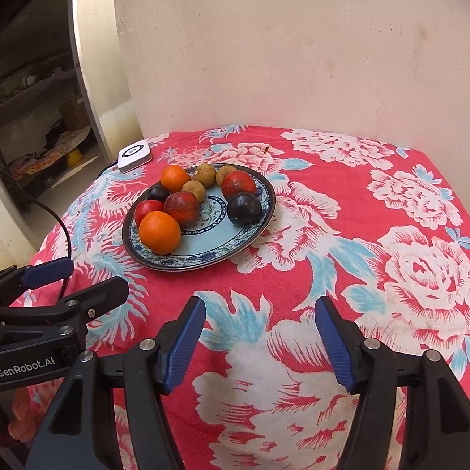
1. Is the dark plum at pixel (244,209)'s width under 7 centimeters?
Yes.
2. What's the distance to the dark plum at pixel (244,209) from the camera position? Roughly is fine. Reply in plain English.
The camera is 17 centimeters from the dark plum at pixel (244,209).
